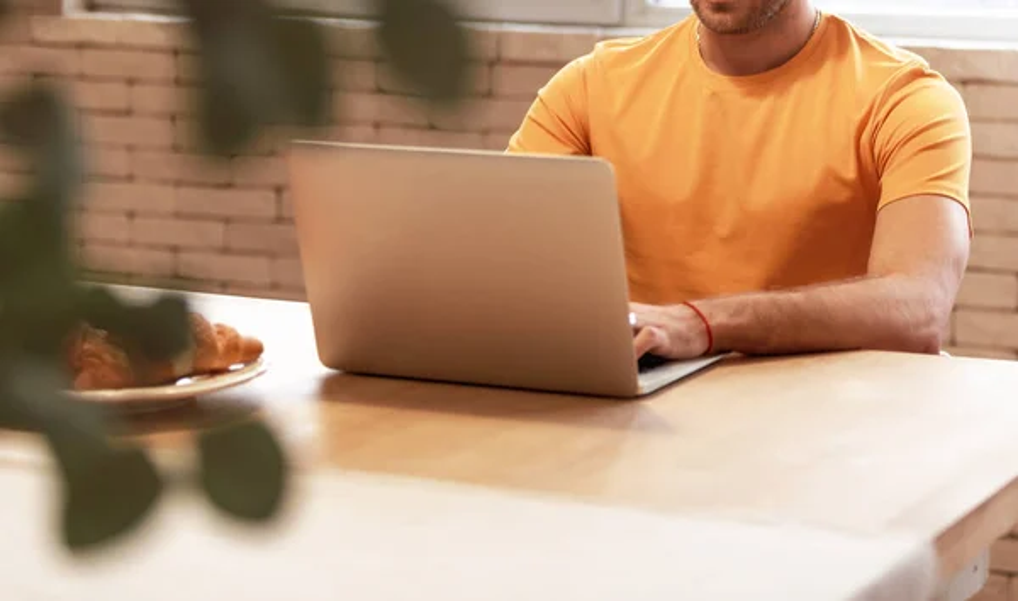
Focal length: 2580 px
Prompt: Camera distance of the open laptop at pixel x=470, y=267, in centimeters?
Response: 223.3 centimeters.

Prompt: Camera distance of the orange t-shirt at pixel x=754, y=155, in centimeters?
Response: 301.5 centimeters.

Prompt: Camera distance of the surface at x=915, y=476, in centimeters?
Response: 199.6 centimeters.

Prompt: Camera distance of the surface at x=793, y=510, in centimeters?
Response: 186.6 centimeters.

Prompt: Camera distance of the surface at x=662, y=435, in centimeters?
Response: 211.1 centimeters.

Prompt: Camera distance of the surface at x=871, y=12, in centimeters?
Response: 384.8 centimeters.

